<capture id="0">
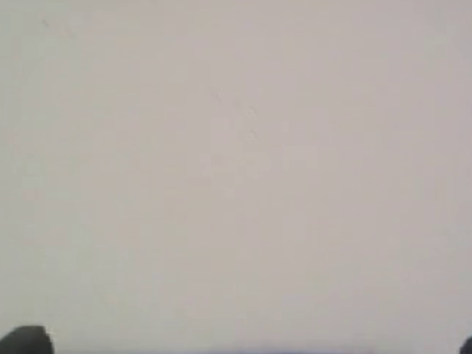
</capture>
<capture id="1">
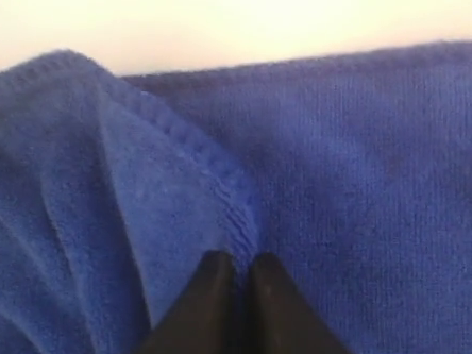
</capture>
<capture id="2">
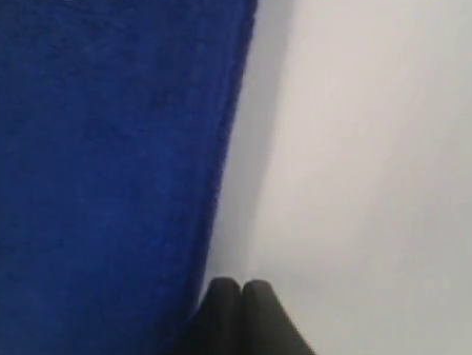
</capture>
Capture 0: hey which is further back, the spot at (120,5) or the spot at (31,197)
spot at (120,5)
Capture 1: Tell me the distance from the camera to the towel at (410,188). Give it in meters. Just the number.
0.137
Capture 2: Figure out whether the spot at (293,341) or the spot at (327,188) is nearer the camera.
spot at (293,341)
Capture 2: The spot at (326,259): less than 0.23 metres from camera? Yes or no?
yes
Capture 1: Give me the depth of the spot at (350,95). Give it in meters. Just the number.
0.143
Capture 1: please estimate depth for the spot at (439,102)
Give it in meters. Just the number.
0.136
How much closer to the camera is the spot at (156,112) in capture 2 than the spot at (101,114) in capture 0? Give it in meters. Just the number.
0.257
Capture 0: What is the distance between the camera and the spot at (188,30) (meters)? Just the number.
0.399
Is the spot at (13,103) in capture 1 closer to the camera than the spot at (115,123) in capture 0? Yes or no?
yes
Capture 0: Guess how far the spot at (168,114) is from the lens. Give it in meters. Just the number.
0.374
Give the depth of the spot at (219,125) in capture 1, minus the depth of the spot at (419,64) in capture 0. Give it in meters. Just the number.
-0.221
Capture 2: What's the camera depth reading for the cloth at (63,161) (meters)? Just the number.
0.124
